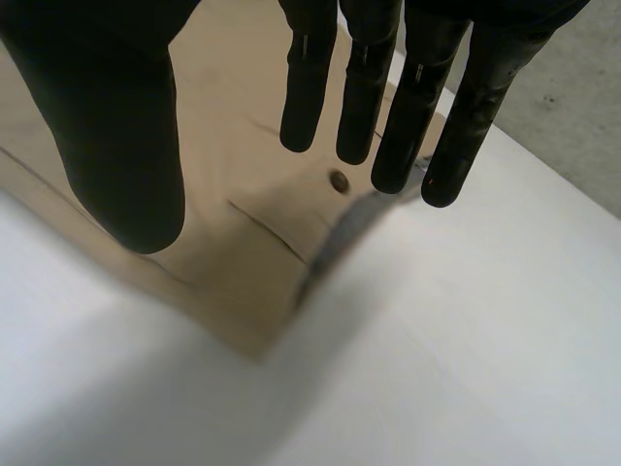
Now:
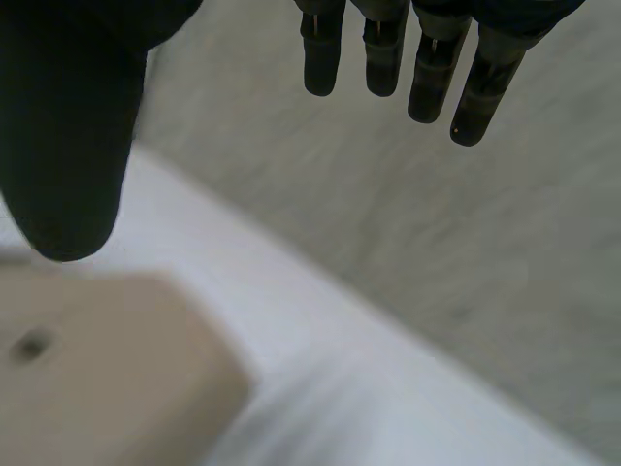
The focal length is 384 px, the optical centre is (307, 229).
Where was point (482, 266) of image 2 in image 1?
[582, 55]
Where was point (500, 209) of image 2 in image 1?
out of view
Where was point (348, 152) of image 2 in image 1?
out of view
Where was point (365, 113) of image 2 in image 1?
out of view
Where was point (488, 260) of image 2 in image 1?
[591, 48]
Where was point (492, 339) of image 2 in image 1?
[571, 129]
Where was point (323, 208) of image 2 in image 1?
out of view
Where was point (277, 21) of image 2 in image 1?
out of view
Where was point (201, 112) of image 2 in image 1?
out of view
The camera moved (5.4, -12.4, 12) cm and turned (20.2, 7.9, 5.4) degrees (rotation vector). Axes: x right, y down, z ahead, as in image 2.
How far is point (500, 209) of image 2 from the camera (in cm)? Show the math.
Match in image 1: out of view, so can't triangulate
Depth ~ 52.6 cm
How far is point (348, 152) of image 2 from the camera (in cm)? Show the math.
Match in image 1: out of view, so can't triangulate
Depth ~ 63.0 cm
